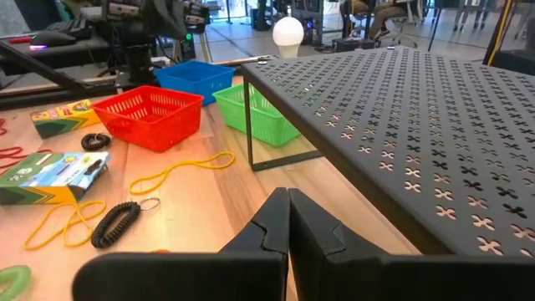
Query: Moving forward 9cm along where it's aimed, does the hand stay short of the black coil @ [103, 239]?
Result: yes
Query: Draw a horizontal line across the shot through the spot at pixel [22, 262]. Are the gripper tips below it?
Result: no
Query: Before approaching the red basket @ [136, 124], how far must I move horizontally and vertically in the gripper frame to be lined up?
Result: left by 19.5cm, down by 4.3cm
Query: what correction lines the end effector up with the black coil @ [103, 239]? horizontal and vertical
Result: left by 16.8cm, down by 11.6cm
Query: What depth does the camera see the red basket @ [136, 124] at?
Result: 38.7cm
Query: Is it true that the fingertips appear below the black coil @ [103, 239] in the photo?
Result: no
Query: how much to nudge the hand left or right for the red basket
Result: left by 19.5cm
